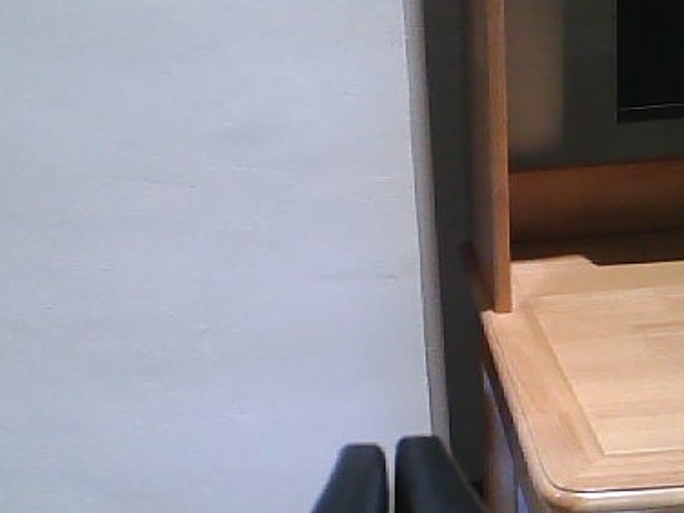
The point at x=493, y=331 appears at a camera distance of 79.4 centimetres.
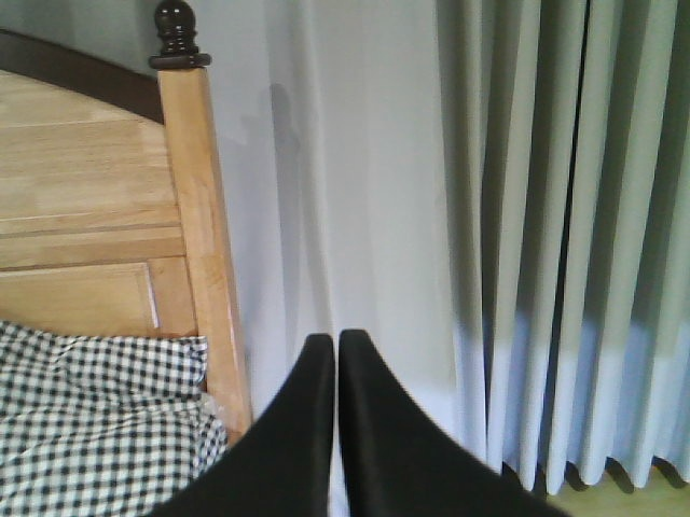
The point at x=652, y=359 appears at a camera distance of 119.8 centimetres.
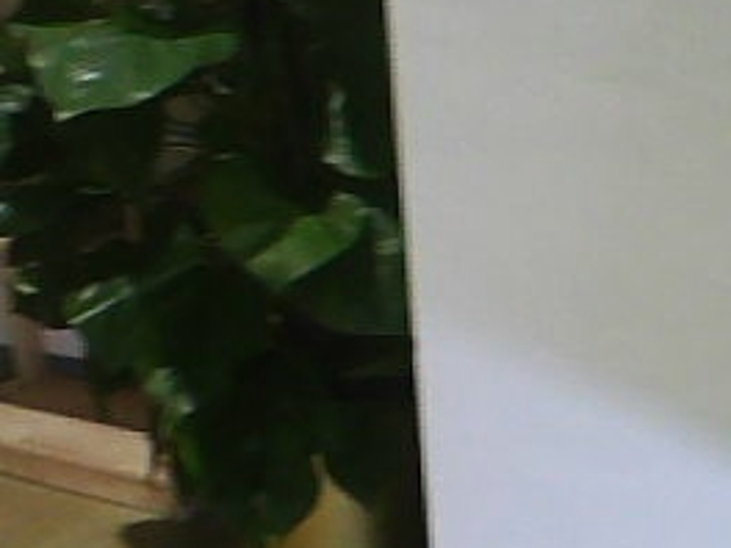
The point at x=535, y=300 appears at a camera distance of 134.4 centimetres.
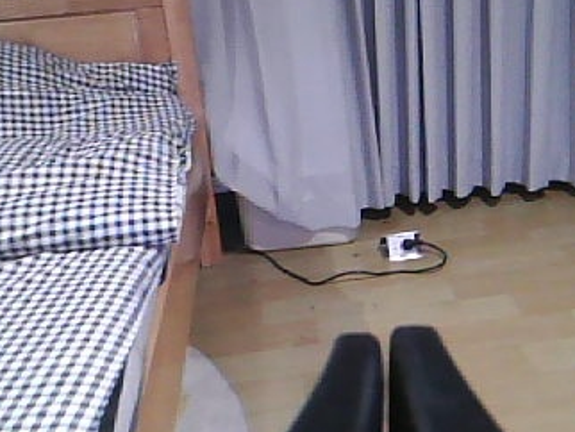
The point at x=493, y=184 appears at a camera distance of 277.3 centimetres.
